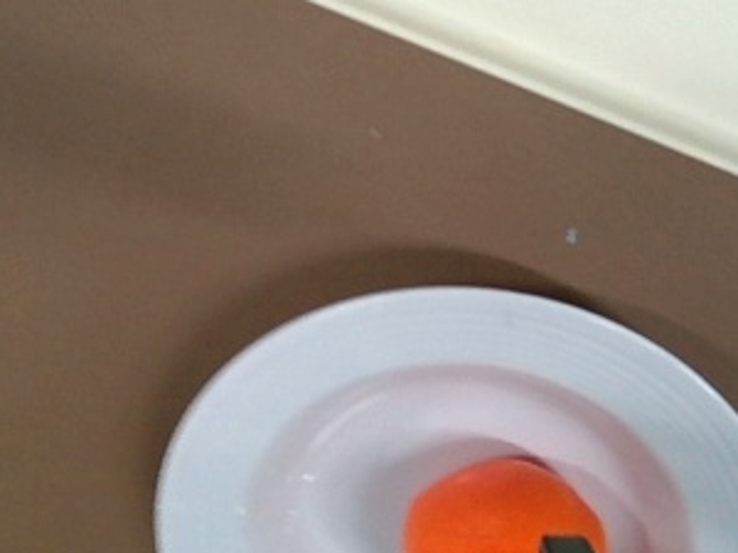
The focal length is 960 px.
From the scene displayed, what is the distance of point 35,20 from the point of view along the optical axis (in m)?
0.315

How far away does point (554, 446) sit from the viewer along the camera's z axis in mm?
348

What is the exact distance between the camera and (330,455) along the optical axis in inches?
14.04

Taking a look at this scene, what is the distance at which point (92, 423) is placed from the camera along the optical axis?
380mm

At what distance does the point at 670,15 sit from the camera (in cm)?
28.7

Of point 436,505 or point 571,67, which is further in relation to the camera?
point 436,505

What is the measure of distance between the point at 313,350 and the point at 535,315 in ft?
0.241

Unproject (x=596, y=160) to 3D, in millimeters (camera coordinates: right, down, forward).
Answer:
(73, -38, 312)

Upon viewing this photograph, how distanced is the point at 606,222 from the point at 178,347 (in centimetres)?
16.3

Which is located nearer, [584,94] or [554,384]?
[584,94]

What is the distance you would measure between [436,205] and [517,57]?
0.187 ft

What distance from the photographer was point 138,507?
0.394 metres

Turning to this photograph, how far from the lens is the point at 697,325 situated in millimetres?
331

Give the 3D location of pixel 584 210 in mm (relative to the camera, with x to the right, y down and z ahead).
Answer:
(71, -22, 319)

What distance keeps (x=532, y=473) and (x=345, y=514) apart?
7.5 centimetres

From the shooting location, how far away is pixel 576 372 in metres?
0.317

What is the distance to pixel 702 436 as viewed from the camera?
0.318 m

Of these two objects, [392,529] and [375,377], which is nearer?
[375,377]

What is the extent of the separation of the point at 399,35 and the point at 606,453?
0.162 meters

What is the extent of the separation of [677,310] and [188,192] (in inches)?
6.83

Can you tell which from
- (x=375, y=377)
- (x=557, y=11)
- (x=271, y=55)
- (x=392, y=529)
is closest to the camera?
(x=557, y=11)

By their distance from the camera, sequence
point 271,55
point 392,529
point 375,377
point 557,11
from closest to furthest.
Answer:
1. point 557,11
2. point 271,55
3. point 375,377
4. point 392,529

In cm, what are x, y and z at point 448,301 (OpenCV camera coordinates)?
(2.5, 0.8, 30.6)
